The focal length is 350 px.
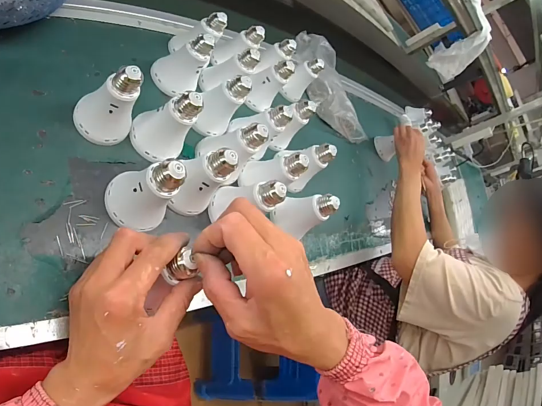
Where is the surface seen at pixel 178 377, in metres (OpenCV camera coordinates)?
(-0.128, 0.262, 0.466)

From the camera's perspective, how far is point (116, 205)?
0.32 m

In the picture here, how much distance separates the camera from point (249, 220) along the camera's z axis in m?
0.24

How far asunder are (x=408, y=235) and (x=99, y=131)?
0.54 metres

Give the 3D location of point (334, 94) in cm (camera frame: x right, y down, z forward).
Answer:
(13.4, -20.7, 65.5)

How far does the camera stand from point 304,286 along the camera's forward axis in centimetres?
23.9

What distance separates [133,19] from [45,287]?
0.38 metres

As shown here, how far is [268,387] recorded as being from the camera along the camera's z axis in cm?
94.3

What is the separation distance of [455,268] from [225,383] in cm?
82.4

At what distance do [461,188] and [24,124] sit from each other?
148.8cm

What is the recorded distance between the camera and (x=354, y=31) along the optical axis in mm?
979

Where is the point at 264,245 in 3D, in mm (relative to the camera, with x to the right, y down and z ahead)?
(-4, 28, 232)

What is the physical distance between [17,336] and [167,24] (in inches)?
18.31

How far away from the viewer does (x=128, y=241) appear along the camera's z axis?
0.24m

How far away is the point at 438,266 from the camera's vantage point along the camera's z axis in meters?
0.58

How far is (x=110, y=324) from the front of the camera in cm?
20.6

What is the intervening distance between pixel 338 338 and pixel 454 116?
2776mm

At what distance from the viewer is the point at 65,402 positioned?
19.1 centimetres
